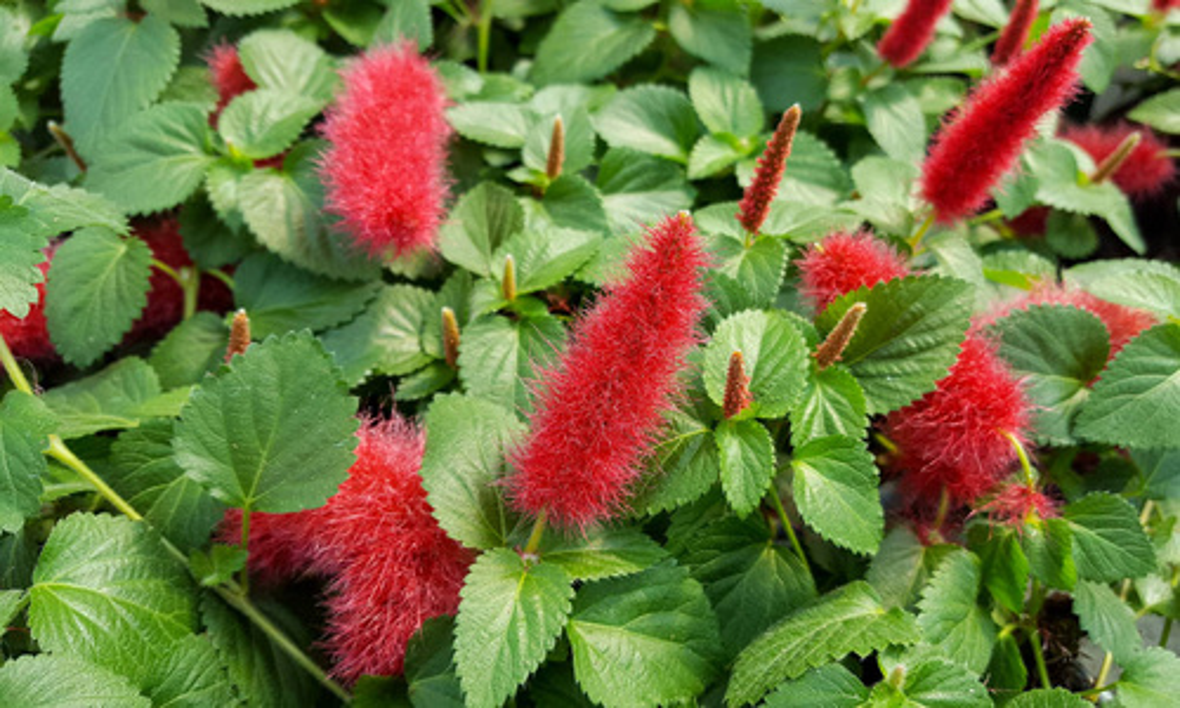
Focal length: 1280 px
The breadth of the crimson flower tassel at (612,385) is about 2.3 centimetres.
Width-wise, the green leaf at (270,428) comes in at 3.6 centimetres.
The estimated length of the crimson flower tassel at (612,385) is 6.7 centimetres.
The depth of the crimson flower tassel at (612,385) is 25.3 centimetres.
